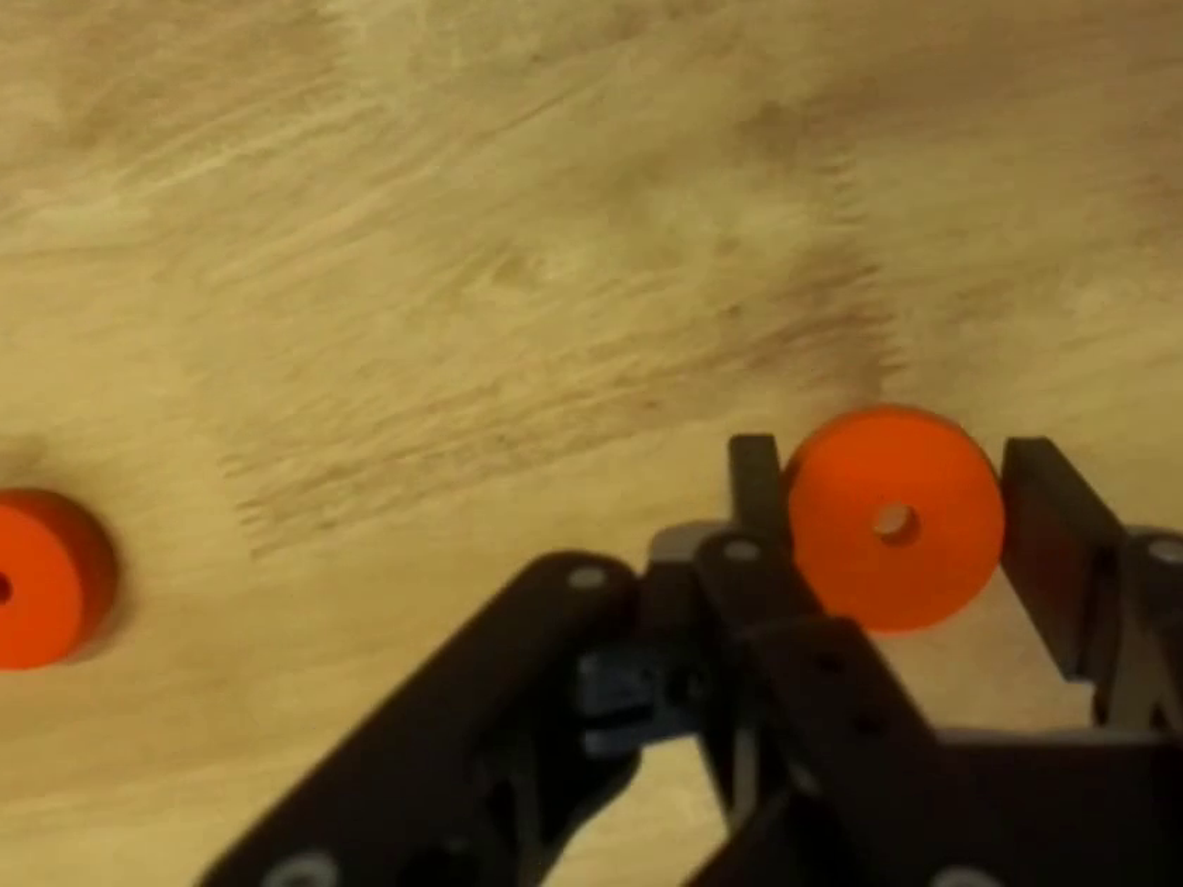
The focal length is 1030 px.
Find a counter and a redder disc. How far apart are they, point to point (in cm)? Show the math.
Counter: pixel (502, 227), depth ≈ 19.4 cm
Redder disc: pixel (30, 577), depth ≈ 20.2 cm
Gap across the image ≈ 11.6 cm
Depth gap = 20.2 - 19.4 = 0.8 cm
Total distance = sqrt(gap across the image^2 + depth gap^2) = sqrt(11.6^2 + 0.8^2) = 11.6 cm
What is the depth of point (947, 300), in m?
0.190
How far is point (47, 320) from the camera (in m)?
0.203
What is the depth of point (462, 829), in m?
0.084
